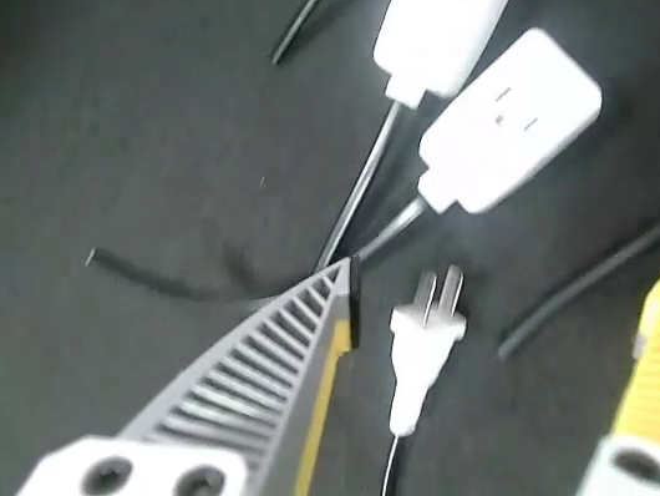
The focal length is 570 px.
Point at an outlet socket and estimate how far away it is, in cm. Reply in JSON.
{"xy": [508, 136], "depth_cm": 16.3}
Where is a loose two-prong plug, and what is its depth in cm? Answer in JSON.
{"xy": [422, 345], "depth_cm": 17.4}
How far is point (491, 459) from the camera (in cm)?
17.8
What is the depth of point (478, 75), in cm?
18.4
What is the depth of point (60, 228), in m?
0.23
